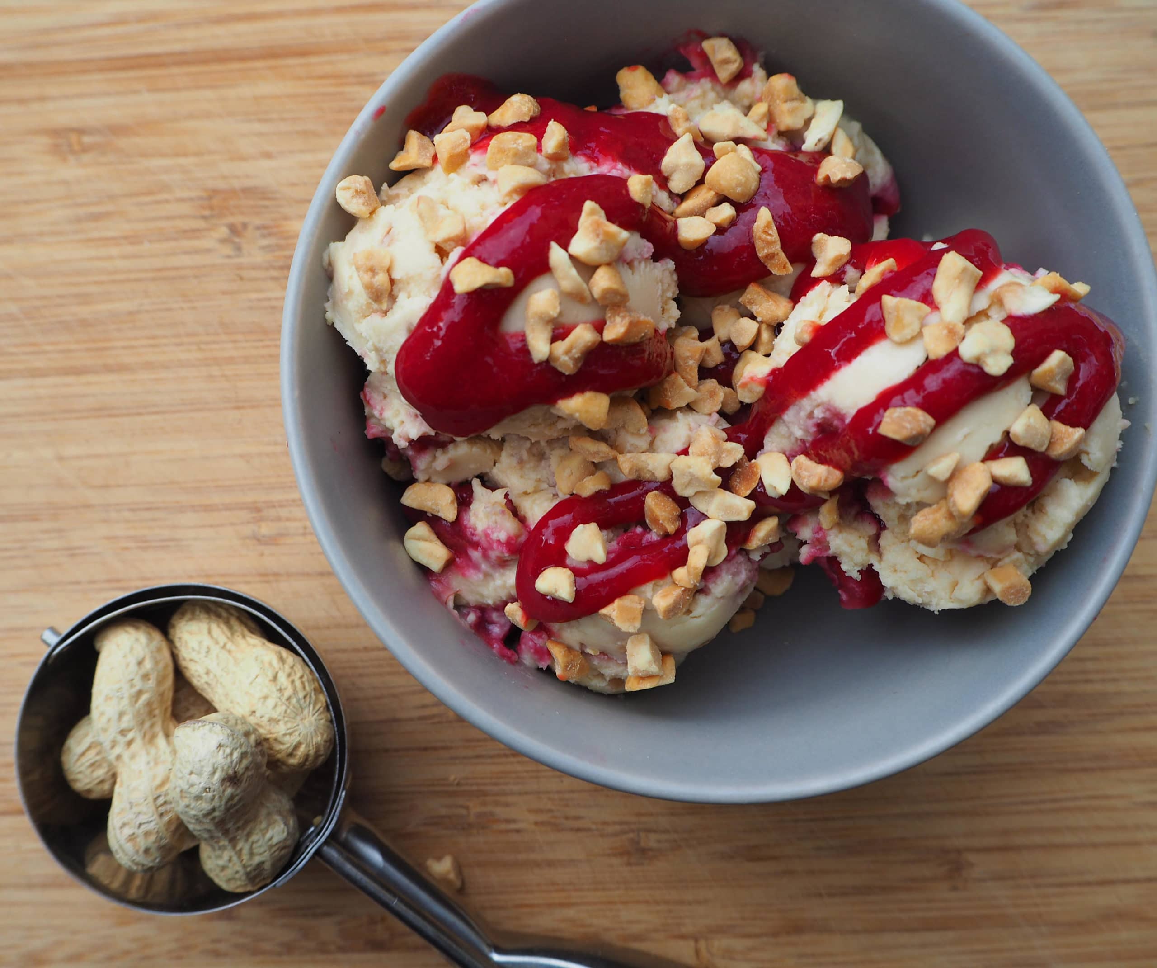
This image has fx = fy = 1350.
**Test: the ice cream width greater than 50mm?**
yes

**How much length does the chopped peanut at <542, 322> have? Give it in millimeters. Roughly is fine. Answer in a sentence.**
It's 10mm long.

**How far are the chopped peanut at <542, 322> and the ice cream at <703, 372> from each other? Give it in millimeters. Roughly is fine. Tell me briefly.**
About 40mm apart.

